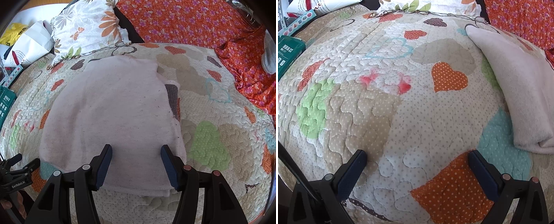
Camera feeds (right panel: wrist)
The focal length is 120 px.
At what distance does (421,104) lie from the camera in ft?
0.438

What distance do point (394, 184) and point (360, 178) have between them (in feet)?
0.112

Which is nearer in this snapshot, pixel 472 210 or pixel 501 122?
pixel 472 210

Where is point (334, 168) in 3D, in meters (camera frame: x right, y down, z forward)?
(-0.088, 0.060, 0.098)

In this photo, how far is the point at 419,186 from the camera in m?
0.093

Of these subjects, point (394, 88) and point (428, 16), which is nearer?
point (394, 88)

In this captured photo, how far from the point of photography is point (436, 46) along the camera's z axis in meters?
0.213

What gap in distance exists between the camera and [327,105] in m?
0.129

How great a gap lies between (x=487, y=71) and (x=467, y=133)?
0.128 meters

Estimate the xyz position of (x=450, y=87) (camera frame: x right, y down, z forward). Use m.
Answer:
(0.044, -0.032, 0.149)

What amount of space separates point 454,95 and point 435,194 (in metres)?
0.114

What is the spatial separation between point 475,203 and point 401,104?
0.131m

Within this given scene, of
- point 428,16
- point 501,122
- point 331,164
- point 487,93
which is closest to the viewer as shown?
point 331,164

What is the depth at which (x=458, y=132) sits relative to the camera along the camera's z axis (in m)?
0.117

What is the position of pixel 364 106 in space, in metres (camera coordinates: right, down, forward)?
(-0.059, -0.007, 0.131)

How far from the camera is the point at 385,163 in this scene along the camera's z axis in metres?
0.101

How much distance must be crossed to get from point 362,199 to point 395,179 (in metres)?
0.043

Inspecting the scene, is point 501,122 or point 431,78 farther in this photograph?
point 431,78

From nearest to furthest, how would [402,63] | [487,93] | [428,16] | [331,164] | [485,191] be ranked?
[485,191]
[331,164]
[487,93]
[402,63]
[428,16]

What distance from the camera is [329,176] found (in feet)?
0.196

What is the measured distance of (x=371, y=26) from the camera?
0.929 ft

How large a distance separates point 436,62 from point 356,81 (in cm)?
12.5

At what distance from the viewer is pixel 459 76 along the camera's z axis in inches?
6.44
